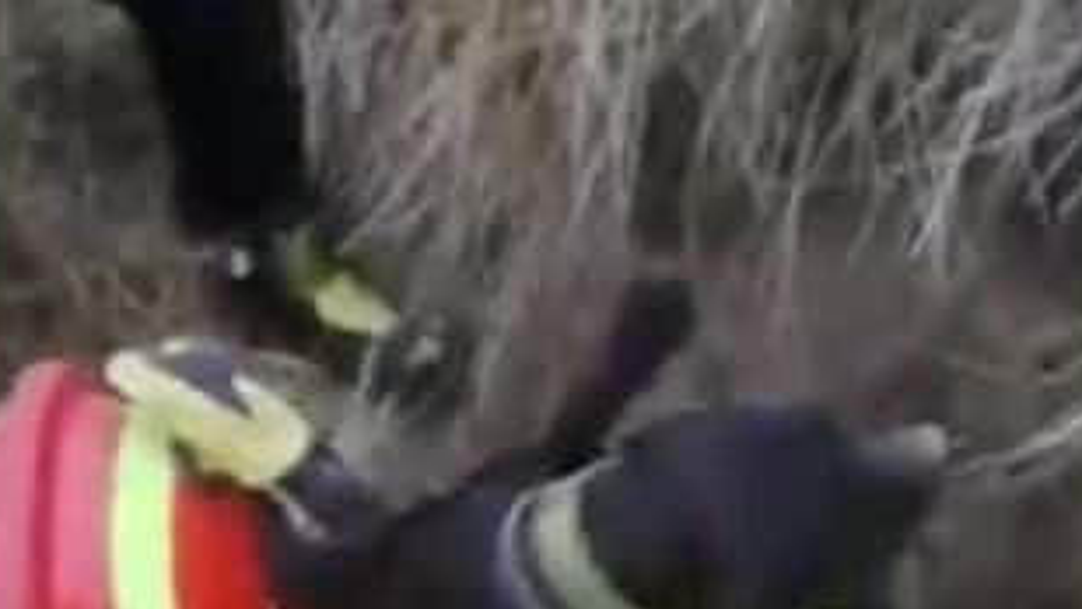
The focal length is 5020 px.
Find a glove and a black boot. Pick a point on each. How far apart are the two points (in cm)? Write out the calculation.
Glove: pixel (215, 411), depth ~ 317.9 cm
Black boot: pixel (341, 320), depth ~ 317.2 cm
Difference across the image ~ 9.8 cm
Depth difference = 317.9 - 317.2 = 0.7 cm
Straight-line distance = sqrt(difference across the image**2 + depth difference**2) = sqrt(9.8**2 + 0.7**2) = 9.8 cm
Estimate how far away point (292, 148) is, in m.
3.173
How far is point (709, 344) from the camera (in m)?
3.144
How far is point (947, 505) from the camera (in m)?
3.127
